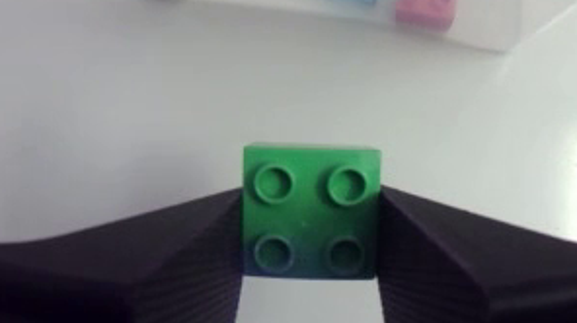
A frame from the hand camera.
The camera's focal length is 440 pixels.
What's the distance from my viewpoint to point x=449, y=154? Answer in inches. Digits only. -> 8.8
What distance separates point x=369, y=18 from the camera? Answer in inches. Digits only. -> 9.4
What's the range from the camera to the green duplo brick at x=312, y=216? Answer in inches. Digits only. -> 4.0
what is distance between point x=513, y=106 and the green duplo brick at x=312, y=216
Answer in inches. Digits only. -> 6.7
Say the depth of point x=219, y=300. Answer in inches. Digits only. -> 3.3
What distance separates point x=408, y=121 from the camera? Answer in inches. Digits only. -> 9.0
